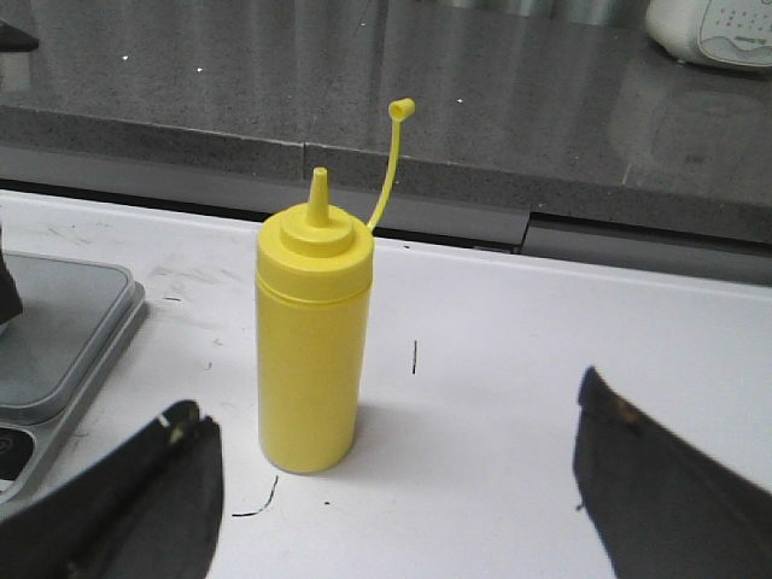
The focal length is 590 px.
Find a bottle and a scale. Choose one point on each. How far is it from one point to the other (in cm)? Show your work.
Bottle: at (315, 247), depth ≈ 28.8 cm
Scale: at (85, 308), depth ≈ 43.0 cm
Difference in the image plane ≈ 18.5 cm
Depth difference = 43.0 - 28.8 = 14.2 cm
Straight-line distance = sqrt(difference in the image plane^2 + depth difference^2) = sqrt(18.5^2 + 14.2^2) = 23.3 cm
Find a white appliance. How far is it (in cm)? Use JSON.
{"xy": [714, 33], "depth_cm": 81.9}
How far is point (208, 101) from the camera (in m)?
0.600
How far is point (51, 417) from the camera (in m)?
0.374
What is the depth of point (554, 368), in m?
0.482
